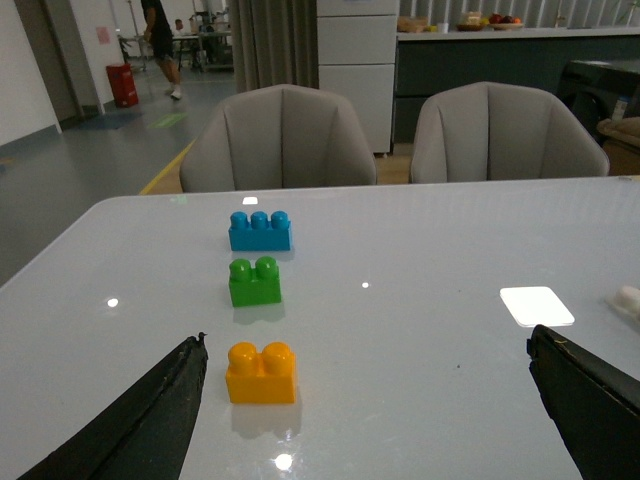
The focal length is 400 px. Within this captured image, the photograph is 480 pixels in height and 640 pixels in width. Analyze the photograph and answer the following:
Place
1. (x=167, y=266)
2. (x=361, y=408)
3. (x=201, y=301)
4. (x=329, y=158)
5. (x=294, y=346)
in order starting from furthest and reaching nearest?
(x=329, y=158) > (x=167, y=266) > (x=201, y=301) > (x=294, y=346) > (x=361, y=408)

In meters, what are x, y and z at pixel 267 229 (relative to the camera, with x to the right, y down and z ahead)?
(-0.081, -0.026, 0.624)

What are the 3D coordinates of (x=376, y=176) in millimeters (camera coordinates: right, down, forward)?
(135, -166, 956)

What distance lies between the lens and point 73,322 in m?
0.514

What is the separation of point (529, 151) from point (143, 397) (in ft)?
3.690

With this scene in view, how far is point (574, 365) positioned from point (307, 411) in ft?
1.093

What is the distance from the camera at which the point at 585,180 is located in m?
0.884

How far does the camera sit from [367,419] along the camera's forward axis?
37.3 cm

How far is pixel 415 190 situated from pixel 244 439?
64.4 cm

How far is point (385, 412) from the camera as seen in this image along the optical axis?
379mm

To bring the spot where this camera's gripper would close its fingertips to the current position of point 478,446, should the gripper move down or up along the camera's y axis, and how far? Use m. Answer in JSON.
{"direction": "down", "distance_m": 0.154}

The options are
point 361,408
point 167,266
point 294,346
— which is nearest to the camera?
point 361,408

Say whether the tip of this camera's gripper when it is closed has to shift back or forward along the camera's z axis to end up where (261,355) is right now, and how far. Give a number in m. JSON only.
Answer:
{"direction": "forward", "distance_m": 0.278}

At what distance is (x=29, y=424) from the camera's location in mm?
383

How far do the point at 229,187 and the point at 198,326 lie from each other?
0.623m

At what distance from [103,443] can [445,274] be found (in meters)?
0.557

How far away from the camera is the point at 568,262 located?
23.26 inches

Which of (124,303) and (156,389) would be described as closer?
(156,389)

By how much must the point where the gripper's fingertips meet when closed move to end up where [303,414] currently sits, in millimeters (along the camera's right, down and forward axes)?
(-24, 139, 276)

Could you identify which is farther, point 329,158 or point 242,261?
point 329,158

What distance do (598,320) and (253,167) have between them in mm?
838

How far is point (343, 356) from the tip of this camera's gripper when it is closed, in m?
0.356

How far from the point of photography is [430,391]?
1.307 ft

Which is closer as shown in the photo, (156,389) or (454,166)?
(156,389)

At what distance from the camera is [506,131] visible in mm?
1005

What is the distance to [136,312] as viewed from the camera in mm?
525

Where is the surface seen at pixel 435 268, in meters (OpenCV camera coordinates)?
(0.171, 0.033, 0.592)
